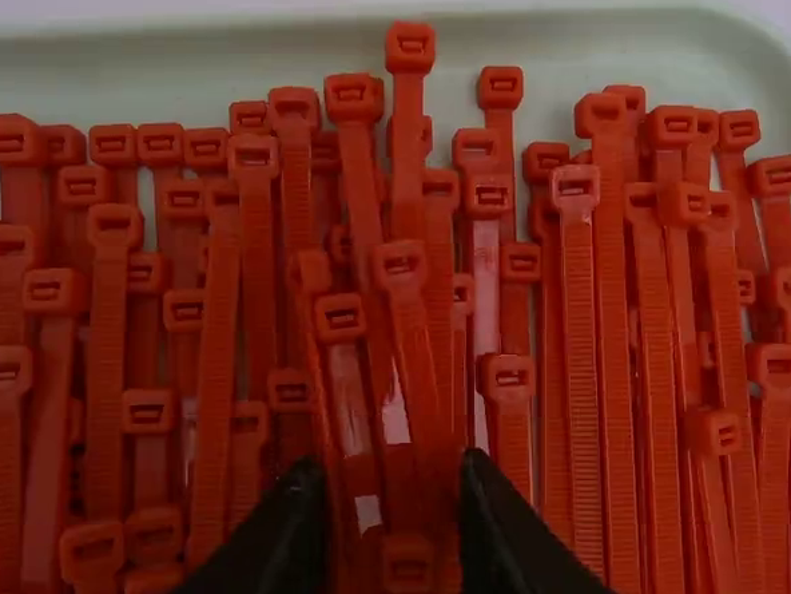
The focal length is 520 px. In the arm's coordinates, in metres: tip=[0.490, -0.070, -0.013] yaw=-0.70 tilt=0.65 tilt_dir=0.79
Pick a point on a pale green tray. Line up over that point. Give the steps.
Pale green tray: pixel (151, 58)
Going straight down, the gripper lands at: (392, 480)
Error right in the image ≈ -0.050 m
Error up in the image ≈ 0.084 m
Image right, in the arm's axes = (cos(yaw), sin(yaw)) = (cos(-0.70), sin(-0.70)) = (0.765, -0.644)
Image up, in the arm's axes = (-sin(yaw), cos(yaw)) = (0.644, 0.765)
Move = error right × image right + error up × image up = -0.050 × (0.765, -0.644) + 0.084 × (0.644, 0.765) = (0.016, 0.096) m
Goal = tip + move = (0.490, -0.070) + (0.016, 0.096) = (0.506, 0.026) m
Distance to move = √(0.016² + 0.096²) = 0.097 m
Lined up before moving (within 0.02 m)? 0.097 ≥ 0.02, so no
